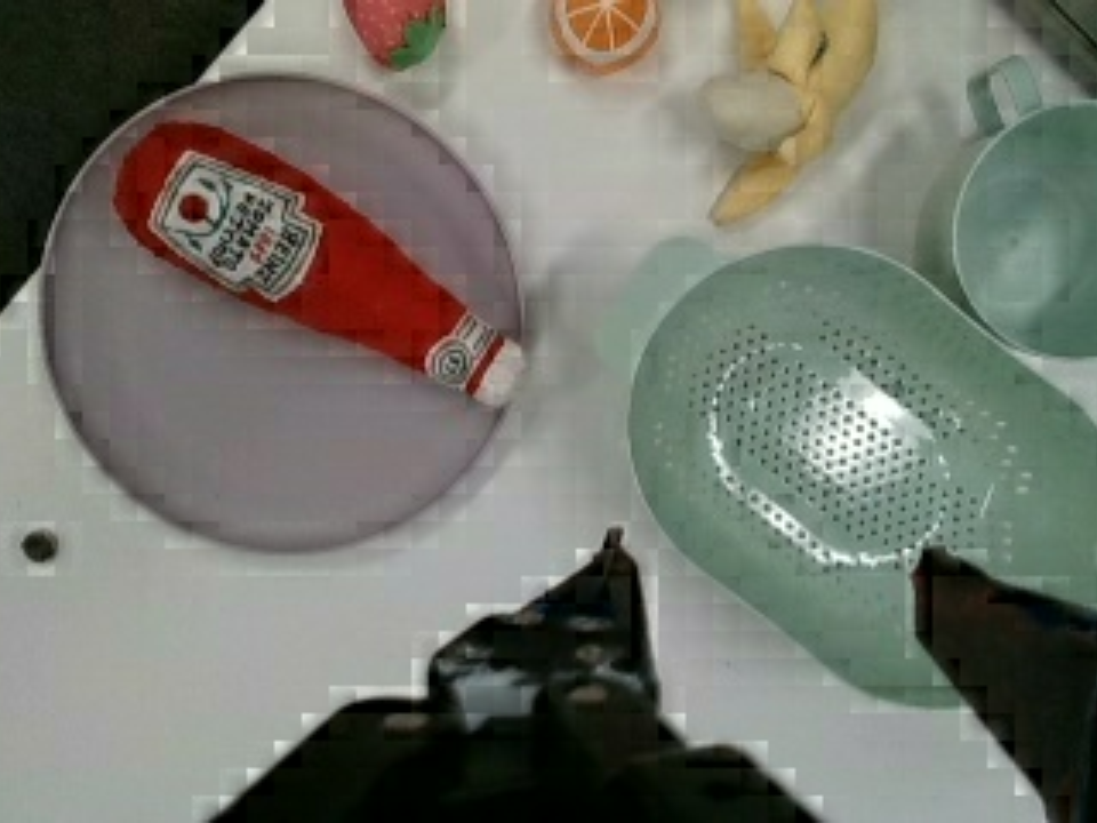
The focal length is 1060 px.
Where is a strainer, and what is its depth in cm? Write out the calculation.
Pixel: (851, 437)
Endpoints: (744, 596), (965, 320)
Size in pixels = √((965 - 744)² + (596 - 320)²) = 354 px
True size ≈ 17.0 cm
Depth = focal length × true size / size in pixels = 1060 × 17.0 / 354 = 50.9 cm
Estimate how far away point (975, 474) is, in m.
0.53
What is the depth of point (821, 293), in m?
0.52
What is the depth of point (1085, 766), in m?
0.13
